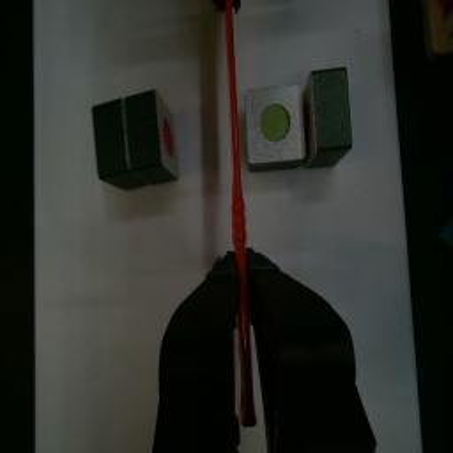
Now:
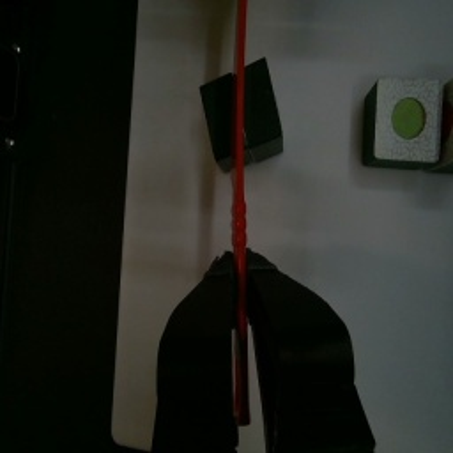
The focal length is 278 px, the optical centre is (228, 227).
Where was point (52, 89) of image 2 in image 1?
out of view
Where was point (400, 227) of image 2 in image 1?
[288, 224]
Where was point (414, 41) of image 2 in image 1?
[283, 54]
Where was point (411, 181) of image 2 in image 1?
[293, 179]
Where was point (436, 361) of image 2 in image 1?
hidden
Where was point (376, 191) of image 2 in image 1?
[263, 194]
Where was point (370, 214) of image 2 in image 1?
[260, 217]
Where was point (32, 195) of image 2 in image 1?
out of view
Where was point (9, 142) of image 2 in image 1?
out of view
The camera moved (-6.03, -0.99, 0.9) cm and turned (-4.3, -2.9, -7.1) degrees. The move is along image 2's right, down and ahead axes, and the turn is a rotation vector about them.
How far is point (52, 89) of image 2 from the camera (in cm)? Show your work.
In image 1: out of view, so can't triangulate
Estimated depth ~ 20.9 cm
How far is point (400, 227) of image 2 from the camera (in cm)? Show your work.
In image 1: (288, 224)
Lens distortion: small
Without the rotation = (288, 224) rotated by (4.3, 2.9, 7.1) degrees = (304, 211)
Parallax in x = 304 - 400 = -96 px
Pixels from centre = 304 - 228 = 76 px
Depth = (focal length * move right - pixels from centre * move ahead) / parallax = (278 * (-6.03) - 76 * 0.9) / (-96) = (-1676.34 - 68.4) / (-96) = -1744.74 / (-96) = 18.2 cm
